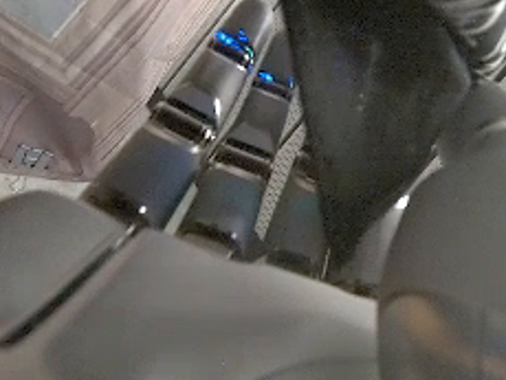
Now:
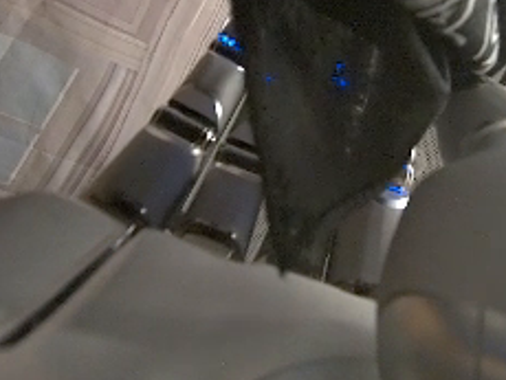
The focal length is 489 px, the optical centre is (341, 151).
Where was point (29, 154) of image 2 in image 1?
[74, 17]
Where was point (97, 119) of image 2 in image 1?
out of view
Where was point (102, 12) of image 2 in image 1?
out of view
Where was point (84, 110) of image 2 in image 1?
out of view
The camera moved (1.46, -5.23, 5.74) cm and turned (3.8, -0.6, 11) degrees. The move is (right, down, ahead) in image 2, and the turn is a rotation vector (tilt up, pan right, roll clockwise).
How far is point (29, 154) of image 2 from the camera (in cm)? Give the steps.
In image 1: (74, 17)
Lens distortion: small, but non-square pixels can throw off triangulation
Depth by eye ≈ 58.0 cm
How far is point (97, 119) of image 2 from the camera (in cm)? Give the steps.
In image 1: out of view, so can't triangulate
Depth by eye ≈ 59.1 cm
